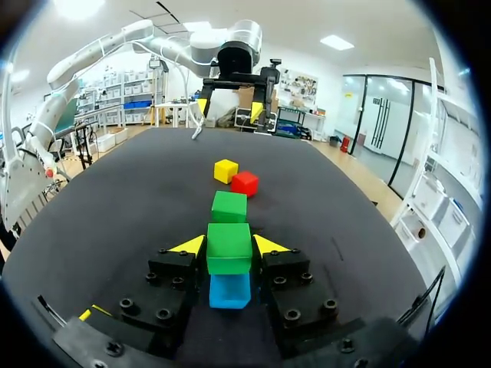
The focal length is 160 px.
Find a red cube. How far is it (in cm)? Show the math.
Location: (244, 182)
Opposite edges: (232, 181), (258, 186)
Span in the image = √((258 - 232)² + (186 - 181)²) = 26 px
Physical span ≈ 4.1 cm
Distance = focal length · physical span / span in the image = 160 · 4.1 / 26 = 25.2 cm
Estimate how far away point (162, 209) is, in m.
0.204
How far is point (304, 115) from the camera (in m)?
4.074
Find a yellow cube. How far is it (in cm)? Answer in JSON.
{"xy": [225, 168], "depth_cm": 27.3}
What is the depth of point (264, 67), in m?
1.976
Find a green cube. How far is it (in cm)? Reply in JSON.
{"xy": [229, 251], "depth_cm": 9.8}
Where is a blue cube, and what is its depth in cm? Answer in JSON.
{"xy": [229, 289], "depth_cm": 9.9}
